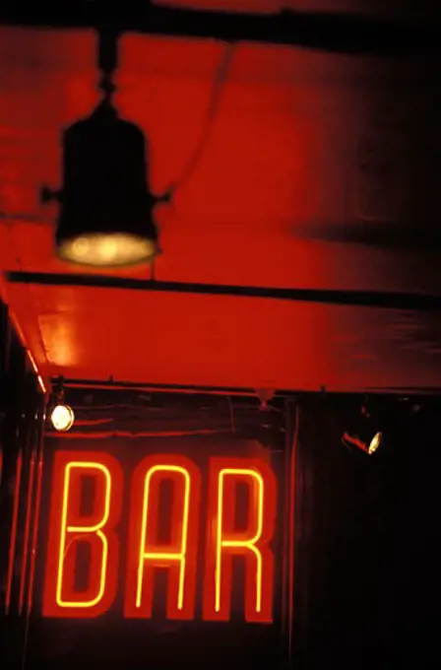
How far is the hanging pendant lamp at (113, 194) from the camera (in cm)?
196.7
